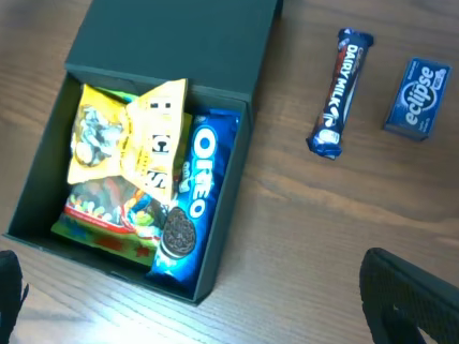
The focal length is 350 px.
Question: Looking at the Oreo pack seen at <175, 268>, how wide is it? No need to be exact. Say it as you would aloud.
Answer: Thirty-seven millimetres

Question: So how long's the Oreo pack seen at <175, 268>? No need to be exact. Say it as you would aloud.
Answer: One hundred seventy millimetres

